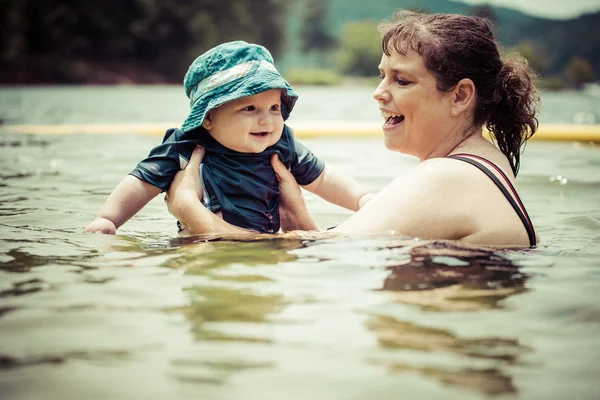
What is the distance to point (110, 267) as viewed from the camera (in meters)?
2.75

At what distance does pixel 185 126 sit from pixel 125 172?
10.1 feet

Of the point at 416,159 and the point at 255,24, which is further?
the point at 255,24

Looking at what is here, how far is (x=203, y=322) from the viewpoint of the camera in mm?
2111

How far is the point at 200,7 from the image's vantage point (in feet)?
216

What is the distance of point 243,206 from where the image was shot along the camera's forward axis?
3.53m

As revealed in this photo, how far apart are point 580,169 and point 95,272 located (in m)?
5.25

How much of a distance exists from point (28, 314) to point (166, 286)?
1.57ft

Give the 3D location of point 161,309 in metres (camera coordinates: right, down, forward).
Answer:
(-0.43, 0.34, 2.24)

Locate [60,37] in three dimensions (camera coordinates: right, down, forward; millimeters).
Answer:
(-17253, -11706, 51844)

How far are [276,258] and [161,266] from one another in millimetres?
455

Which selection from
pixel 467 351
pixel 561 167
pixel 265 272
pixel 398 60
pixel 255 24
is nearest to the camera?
pixel 467 351

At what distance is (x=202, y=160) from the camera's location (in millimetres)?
3553

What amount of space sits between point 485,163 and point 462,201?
24cm

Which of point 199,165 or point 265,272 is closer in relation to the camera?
point 265,272

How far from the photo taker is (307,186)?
388 centimetres

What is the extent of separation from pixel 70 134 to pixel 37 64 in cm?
4361

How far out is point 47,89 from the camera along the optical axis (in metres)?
39.5

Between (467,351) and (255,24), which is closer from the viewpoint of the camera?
(467,351)

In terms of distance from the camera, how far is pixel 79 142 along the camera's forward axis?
8773mm

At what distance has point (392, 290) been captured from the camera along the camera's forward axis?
2.43 metres

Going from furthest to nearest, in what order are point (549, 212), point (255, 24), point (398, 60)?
point (255, 24) > point (549, 212) > point (398, 60)

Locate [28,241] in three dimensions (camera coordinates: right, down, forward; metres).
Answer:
(-1.25, 0.19, 3.31)
